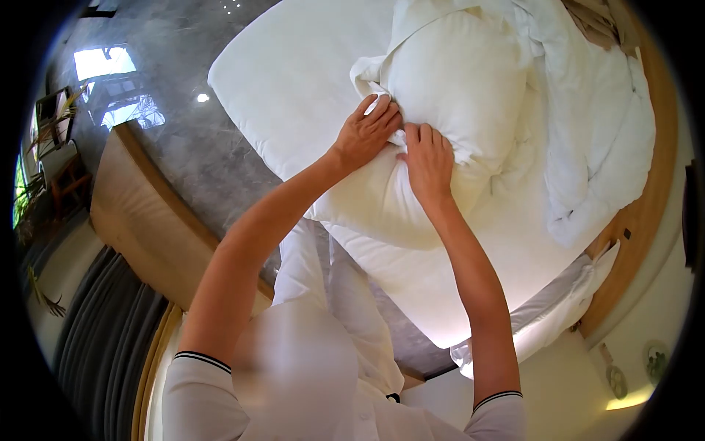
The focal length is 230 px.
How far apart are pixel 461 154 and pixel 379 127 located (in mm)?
163

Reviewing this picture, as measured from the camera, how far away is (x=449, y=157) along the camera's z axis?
0.380m

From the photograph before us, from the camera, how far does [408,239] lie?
0.552 metres

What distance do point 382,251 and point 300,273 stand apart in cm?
25.3

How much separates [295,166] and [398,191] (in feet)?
0.844

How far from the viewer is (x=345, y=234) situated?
638mm

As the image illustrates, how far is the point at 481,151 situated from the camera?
1.181ft

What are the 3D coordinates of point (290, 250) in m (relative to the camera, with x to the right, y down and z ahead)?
(-0.211, 0.104, 0.678)

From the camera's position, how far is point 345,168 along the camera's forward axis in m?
0.411

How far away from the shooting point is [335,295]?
0.734m

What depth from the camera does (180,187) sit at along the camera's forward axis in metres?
1.046

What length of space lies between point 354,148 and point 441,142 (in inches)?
6.46

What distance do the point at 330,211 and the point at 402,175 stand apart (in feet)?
0.553

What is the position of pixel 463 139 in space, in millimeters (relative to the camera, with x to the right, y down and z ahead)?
(192, -140, 361)

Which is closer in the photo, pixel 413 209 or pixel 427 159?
pixel 427 159

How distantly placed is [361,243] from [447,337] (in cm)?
95.3

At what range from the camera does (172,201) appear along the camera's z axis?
1017mm

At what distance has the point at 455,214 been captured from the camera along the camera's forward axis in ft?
1.217

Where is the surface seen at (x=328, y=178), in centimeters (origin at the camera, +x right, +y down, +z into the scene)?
(-5.2, -6.7, 39.0)
